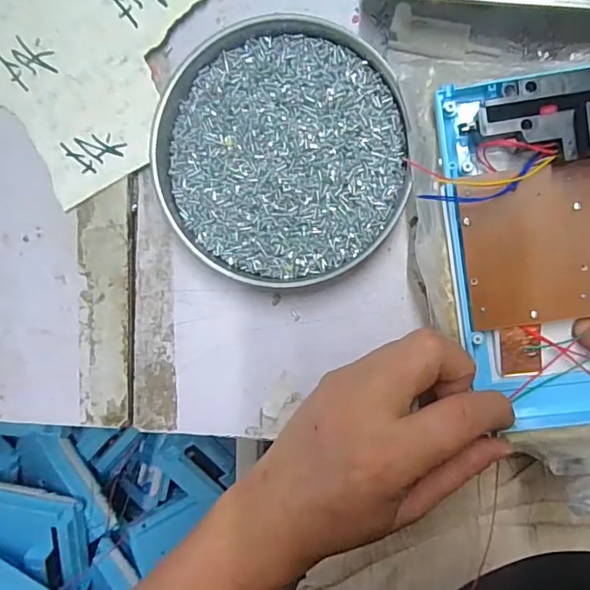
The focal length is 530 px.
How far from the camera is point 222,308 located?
0.313m

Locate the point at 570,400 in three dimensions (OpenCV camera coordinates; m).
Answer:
(0.134, 0.051, 0.245)

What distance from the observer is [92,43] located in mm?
313

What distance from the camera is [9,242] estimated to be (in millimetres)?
331

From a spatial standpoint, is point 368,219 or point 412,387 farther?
point 368,219

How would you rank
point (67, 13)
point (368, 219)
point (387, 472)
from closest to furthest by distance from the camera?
point (387, 472)
point (368, 219)
point (67, 13)

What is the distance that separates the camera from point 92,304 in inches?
12.76

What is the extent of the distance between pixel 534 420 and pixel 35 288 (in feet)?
0.948

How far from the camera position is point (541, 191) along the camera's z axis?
23.4 centimetres

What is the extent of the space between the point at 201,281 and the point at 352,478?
0.147 meters

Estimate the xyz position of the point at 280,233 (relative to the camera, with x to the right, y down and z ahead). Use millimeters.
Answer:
(-7, -34, 292)

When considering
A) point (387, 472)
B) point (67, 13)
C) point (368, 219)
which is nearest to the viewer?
point (387, 472)

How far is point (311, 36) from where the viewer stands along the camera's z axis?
0.906 ft

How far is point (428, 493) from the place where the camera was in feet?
0.796

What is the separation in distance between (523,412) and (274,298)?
5.70 inches

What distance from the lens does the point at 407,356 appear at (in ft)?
0.727

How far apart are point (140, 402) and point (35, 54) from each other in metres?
0.209

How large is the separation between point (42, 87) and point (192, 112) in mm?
94

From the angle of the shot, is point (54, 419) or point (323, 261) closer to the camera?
point (323, 261)

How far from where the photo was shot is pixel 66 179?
0.319m

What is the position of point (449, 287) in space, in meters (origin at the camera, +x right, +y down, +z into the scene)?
(0.074, -0.003, 0.246)

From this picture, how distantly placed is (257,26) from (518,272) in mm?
186

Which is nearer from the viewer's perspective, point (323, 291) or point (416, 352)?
point (416, 352)
